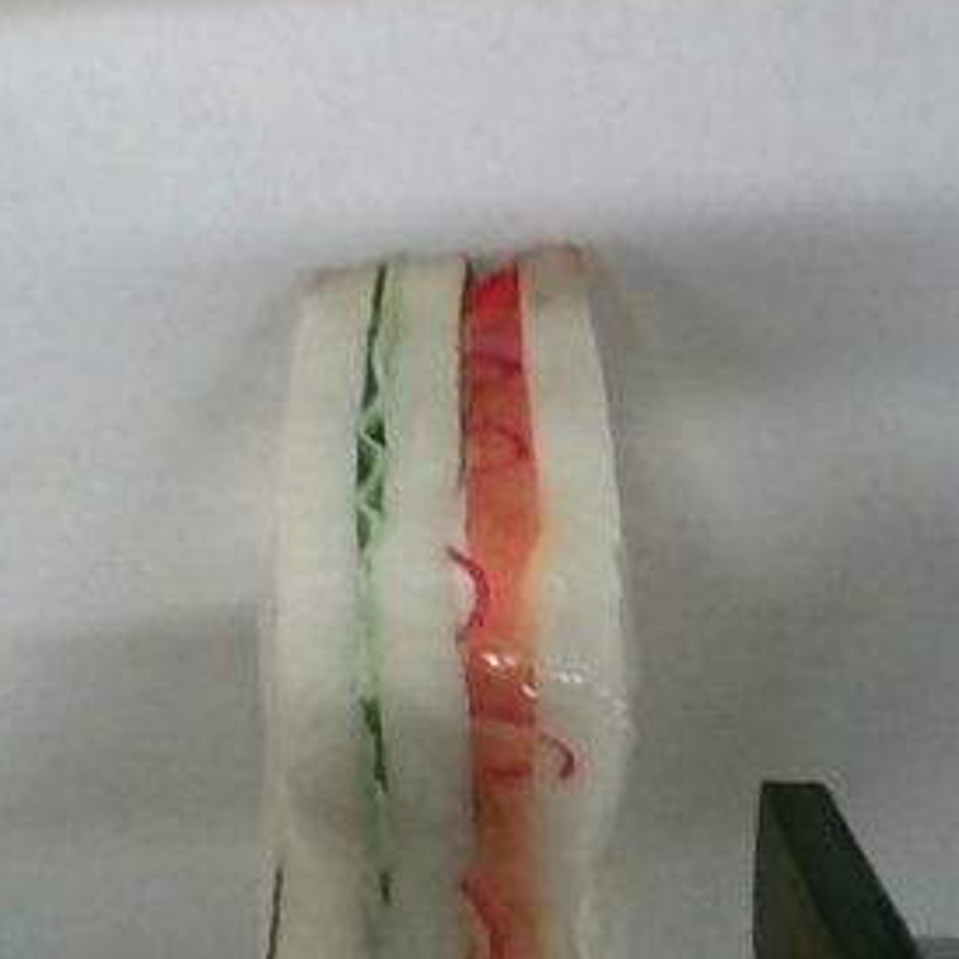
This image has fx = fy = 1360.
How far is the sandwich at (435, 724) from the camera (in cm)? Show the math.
Physical span ≈ 4.7 cm
Edges: (267, 732), (627, 716)
Span in the image = √((627 − 267)² + (732 − 716)²) = 360 px
Depth = focal length × physical span / span in the image = 1360 × 4.7 / 360 = 17.8 cm
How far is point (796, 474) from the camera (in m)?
0.24
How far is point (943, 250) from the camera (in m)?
0.23
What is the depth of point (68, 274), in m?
0.23
